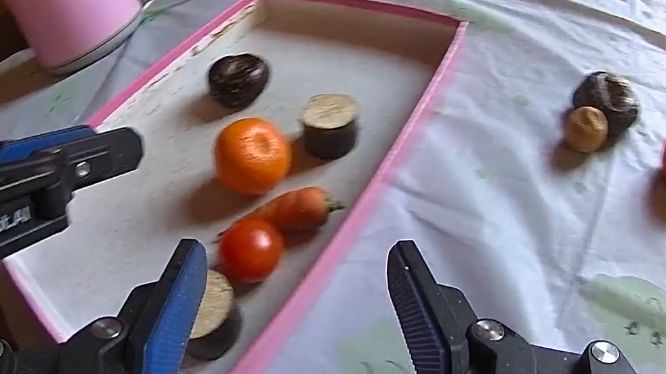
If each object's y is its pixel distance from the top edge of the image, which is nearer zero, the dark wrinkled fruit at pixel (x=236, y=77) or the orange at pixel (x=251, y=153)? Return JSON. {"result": "the dark wrinkled fruit"}
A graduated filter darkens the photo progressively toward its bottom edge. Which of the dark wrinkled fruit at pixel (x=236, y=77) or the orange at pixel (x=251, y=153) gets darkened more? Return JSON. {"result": "the orange"}
